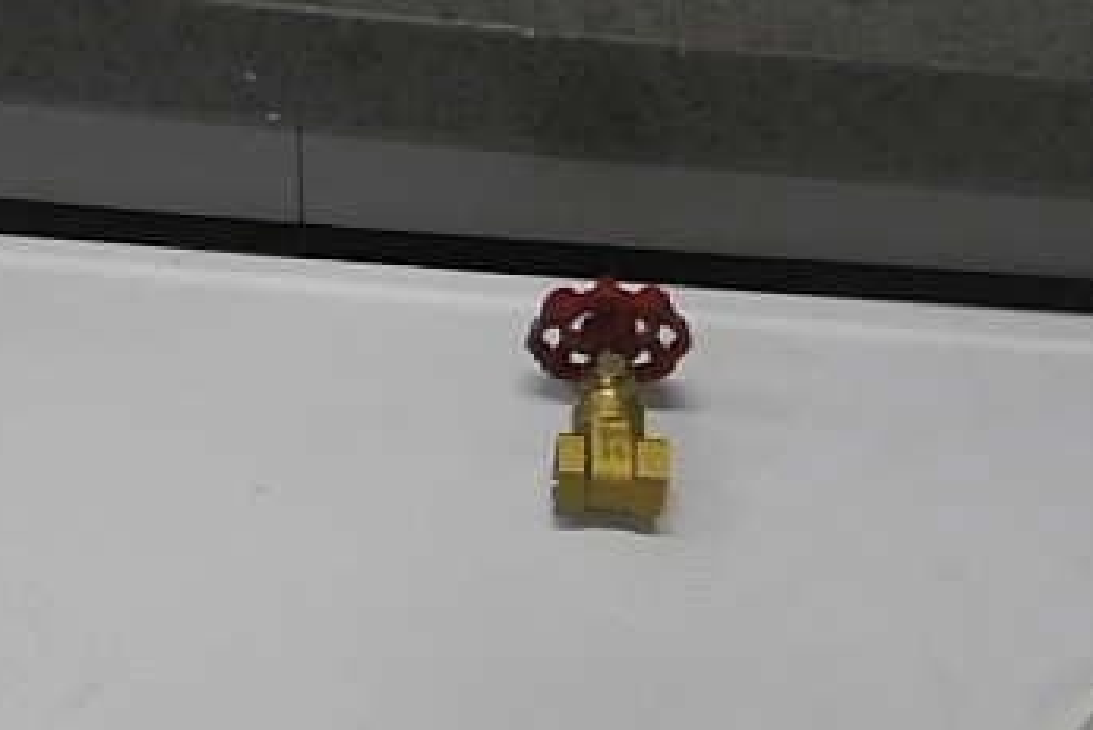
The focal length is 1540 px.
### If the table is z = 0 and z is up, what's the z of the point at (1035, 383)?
approximately 0.0 cm

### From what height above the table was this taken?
approximately 34.0 cm

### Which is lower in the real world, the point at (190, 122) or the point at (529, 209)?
the point at (529, 209)

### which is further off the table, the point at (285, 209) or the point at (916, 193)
the point at (916, 193)

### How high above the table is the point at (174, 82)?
approximately 6.6 cm

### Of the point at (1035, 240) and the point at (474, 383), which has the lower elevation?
the point at (474, 383)

